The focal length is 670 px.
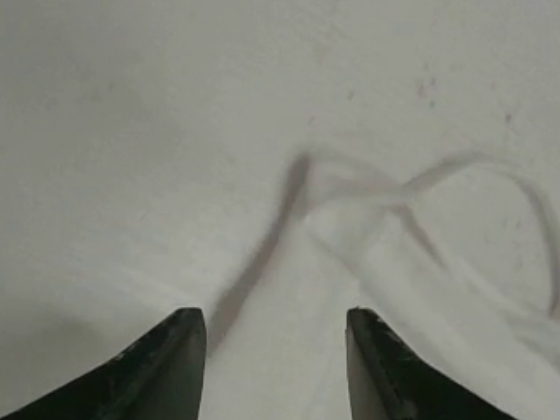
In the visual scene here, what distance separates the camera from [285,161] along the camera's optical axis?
0.749 ft

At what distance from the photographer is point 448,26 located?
0.873 ft

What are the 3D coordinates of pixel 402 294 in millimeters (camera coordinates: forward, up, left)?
(243, -31, -45)

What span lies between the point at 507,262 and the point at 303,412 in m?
0.11

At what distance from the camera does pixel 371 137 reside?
0.24 metres

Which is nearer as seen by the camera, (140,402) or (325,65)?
(140,402)

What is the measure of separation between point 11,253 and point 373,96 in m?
0.14

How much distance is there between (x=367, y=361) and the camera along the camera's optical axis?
0.11 m

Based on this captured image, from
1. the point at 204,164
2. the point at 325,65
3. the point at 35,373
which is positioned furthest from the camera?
the point at 325,65

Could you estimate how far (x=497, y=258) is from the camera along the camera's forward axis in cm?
26.4

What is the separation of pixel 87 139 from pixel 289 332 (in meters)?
0.09

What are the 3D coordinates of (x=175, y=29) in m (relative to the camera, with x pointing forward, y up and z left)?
(0.217, 0.057, 0.033)

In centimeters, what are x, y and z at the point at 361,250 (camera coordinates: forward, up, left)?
(23.7, -1.5, -2.9)

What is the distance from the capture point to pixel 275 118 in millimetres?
229

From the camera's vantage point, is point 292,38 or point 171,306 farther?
point 292,38

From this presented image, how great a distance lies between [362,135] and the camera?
0.24m

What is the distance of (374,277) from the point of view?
0.24 m

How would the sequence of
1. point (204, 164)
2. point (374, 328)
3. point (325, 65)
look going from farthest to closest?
1. point (325, 65)
2. point (204, 164)
3. point (374, 328)

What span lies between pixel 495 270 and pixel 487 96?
0.07 metres

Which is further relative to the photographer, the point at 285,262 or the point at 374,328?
the point at 285,262

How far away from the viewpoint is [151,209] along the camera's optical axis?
0.21 meters

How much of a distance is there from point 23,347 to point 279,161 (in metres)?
0.10

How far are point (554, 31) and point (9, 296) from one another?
24.4 centimetres
